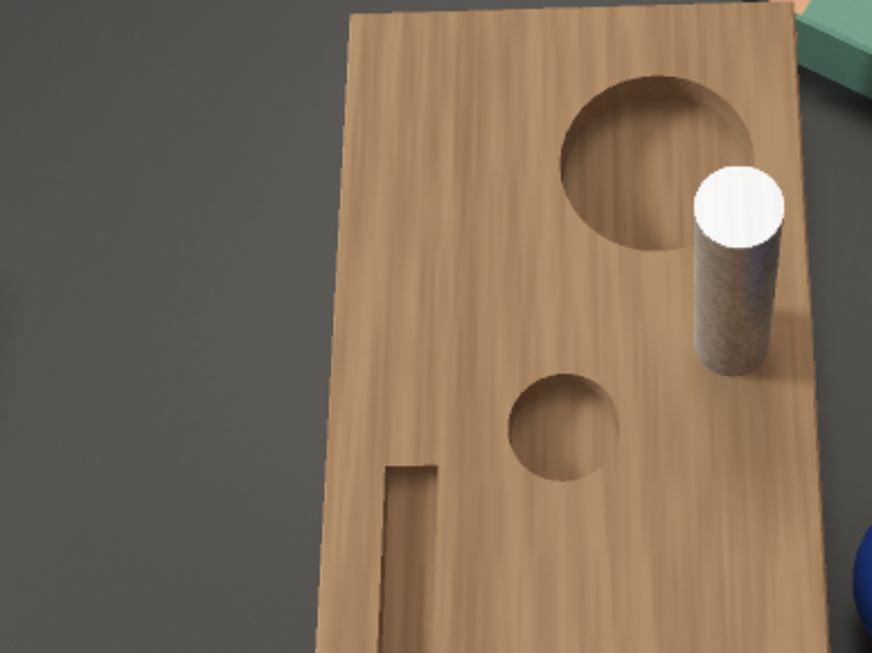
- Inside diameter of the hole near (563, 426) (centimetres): 1.9
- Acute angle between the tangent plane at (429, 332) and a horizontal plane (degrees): 0
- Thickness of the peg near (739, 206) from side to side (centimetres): 1.3
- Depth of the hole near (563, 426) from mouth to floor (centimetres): 0.6
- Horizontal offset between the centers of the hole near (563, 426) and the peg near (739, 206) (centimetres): 3.3
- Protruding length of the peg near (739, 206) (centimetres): 5.7
